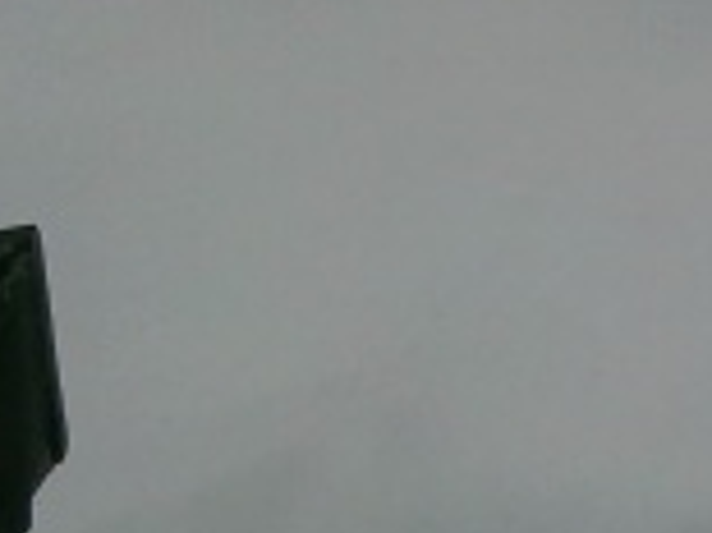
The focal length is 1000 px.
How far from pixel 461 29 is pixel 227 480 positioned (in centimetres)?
14.8

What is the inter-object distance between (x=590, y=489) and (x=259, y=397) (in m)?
0.063

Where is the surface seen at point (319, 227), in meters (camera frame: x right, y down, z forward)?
(-0.007, -0.009, 0.222)

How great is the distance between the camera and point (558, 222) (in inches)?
8.54

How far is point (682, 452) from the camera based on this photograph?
17.4 centimetres

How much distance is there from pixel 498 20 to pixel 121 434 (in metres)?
0.155

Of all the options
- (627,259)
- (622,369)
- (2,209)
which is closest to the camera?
(622,369)

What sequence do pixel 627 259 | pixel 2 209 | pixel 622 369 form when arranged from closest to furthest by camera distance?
pixel 622 369 → pixel 627 259 → pixel 2 209

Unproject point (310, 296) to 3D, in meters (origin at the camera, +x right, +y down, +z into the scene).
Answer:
(-0.009, 0.006, 0.208)

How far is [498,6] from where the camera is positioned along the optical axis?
280 mm

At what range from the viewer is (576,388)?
186 mm

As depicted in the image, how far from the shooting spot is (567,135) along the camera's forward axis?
0.779 feet

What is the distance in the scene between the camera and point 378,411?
0.186m

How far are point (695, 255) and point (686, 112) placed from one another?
5.0cm

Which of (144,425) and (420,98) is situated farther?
(420,98)

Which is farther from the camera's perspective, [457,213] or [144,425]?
[457,213]

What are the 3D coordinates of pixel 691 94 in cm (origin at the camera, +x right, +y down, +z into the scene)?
(8.5, -4.4, 24.5)

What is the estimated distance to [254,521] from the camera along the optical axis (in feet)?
0.569

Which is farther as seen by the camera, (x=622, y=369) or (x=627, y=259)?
(x=627, y=259)

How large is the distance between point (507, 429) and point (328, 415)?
0.033 m

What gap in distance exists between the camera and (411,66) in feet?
0.861

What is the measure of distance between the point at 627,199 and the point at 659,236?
0.044 ft

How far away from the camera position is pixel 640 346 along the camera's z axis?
0.628 ft
